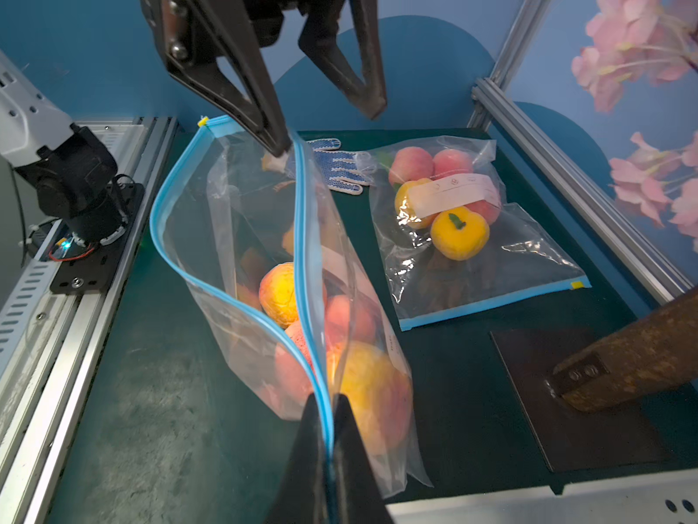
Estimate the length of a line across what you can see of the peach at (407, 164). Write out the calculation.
True span ≈ 7.2 cm
Edge pixels: (390, 168), (432, 159)
Span in the image = √((432 - 390)² + (168 - 159)²) = 43 px
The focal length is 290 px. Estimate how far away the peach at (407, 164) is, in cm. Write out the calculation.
Distance from the camera = focal length × true span / span in the image = 290 × 7.2 / 43 = 48.6 cm
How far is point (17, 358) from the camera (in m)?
0.346
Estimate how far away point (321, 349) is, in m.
0.091
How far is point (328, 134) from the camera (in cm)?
69.4
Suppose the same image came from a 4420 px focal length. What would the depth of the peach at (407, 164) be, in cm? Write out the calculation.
Distance from the camera = focal length × true span / span in the image = 4420 × 7.2 / 43 = 740.1 cm
